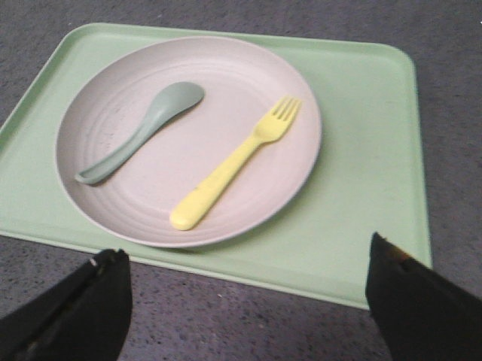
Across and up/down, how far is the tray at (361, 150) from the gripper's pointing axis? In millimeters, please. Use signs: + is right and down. +103, +26
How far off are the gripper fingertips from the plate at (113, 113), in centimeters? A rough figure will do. 29
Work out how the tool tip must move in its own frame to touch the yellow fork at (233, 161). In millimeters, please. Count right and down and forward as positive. -9, +32, +201
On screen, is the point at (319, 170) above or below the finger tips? above
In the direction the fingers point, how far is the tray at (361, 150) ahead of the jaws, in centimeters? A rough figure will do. 21
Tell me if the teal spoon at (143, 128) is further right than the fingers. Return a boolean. false
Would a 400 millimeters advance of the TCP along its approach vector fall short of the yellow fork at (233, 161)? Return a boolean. false
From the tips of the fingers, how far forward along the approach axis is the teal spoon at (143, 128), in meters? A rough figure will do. 0.24
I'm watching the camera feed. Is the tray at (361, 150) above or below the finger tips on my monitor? above
